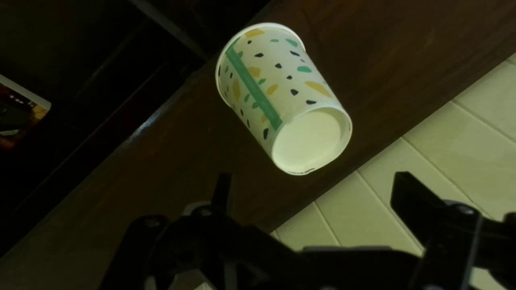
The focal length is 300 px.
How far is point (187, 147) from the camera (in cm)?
30.8
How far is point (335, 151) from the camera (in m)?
0.222
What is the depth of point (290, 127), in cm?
18.9
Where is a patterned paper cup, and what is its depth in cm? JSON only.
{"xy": [275, 90], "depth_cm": 19.9}
